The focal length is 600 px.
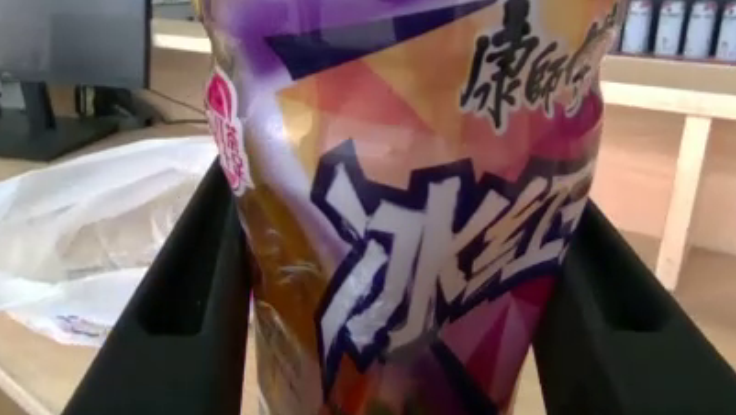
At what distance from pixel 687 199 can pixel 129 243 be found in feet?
1.71

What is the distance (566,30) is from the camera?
0.229 feet

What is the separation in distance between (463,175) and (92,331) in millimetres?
438

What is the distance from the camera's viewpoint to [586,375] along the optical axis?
8.3 cm

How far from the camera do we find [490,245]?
82mm

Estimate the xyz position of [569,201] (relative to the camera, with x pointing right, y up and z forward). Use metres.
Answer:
(0.029, 0.001, 0.087)

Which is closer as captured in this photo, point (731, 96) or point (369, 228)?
point (369, 228)

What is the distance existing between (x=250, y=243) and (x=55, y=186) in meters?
0.57

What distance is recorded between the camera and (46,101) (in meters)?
0.95

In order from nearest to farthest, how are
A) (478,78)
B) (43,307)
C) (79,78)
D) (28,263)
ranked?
(478,78) → (43,307) → (28,263) → (79,78)

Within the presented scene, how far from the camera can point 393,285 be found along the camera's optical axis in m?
0.08

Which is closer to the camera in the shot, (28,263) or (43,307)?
(43,307)

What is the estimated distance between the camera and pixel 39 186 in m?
0.57

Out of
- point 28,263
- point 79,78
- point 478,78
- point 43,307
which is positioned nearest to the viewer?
point 478,78

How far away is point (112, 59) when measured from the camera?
2.778ft

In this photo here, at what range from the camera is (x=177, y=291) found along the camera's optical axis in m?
0.09

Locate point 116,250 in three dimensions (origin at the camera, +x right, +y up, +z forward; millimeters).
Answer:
(-253, -44, 600)

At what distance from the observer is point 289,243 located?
84mm

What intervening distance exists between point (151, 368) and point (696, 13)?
207.8cm

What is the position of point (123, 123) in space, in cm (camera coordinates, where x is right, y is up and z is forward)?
(-41.7, 14.2, 100.7)

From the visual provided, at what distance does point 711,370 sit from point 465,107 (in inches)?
1.79

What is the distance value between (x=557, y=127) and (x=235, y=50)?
41 millimetres

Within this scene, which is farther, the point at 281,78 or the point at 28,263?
the point at 28,263
